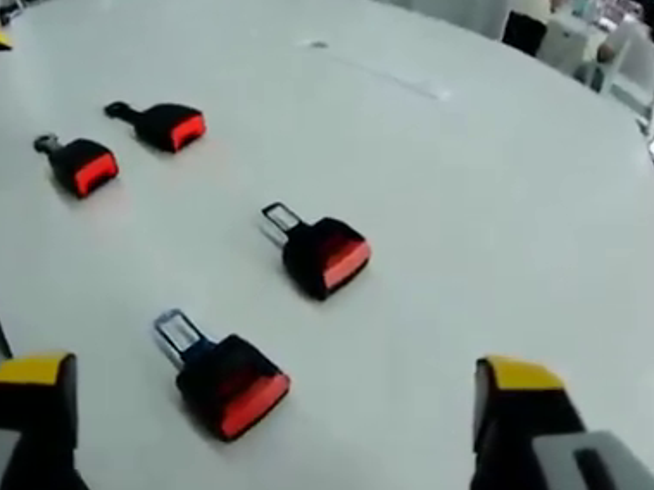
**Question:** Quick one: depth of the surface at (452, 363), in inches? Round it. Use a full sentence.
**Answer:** The camera is separated from the surface at (452, 363) by 9in.

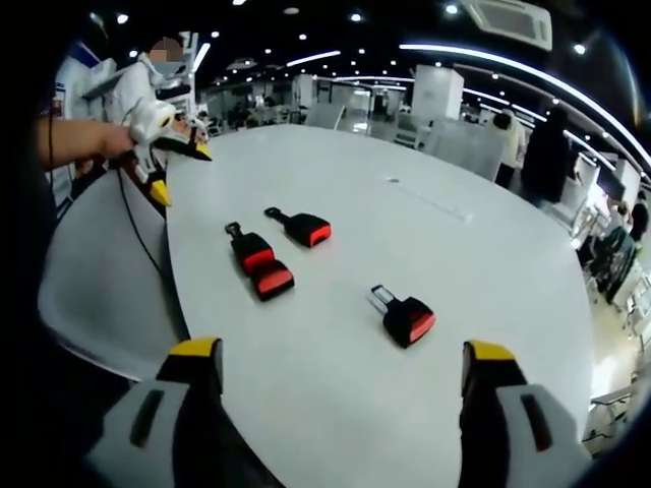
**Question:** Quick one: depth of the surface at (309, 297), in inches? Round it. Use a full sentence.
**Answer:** The camera is separated from the surface at (309, 297) by 10in.

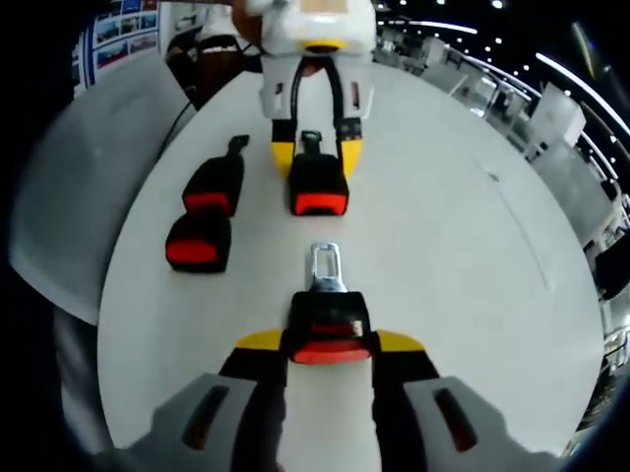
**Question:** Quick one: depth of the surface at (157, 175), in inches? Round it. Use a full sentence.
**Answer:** The camera is separated from the surface at (157, 175) by 8in.

